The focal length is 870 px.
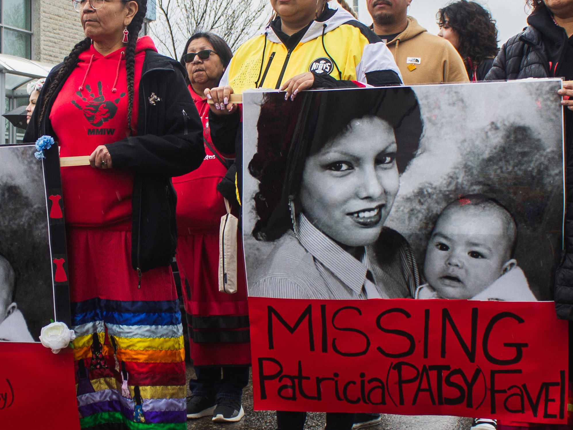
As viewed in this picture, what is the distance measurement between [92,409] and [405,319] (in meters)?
1.27

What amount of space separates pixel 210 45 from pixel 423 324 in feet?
8.72

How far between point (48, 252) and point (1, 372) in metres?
0.51

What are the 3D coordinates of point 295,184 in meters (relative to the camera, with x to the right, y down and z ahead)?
(0.03, -0.11, 3.22)

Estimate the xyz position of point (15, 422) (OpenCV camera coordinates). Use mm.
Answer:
(-1038, 797, 3258)

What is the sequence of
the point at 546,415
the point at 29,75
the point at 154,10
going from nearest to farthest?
1. the point at 546,415
2. the point at 29,75
3. the point at 154,10

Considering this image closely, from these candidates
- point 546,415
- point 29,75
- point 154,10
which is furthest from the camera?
point 154,10

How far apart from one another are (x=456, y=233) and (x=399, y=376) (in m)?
0.55

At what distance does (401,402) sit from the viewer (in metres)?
3.15

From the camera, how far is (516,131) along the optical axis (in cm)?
307

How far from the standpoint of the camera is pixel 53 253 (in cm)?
321

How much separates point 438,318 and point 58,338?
137 centimetres

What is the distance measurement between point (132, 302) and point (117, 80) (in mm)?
868

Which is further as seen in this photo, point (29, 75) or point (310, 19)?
point (29, 75)

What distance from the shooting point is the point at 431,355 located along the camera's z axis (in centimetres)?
313

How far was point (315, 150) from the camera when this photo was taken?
3.19 metres

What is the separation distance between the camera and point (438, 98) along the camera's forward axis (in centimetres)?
310

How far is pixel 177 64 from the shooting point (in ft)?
11.3

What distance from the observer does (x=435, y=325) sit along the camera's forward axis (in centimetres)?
312

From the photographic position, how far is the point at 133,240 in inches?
127

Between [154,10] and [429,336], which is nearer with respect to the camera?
[429,336]

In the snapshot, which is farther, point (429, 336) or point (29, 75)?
point (29, 75)

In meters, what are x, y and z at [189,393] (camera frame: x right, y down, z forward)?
(-0.55, 1.01, 4.89)
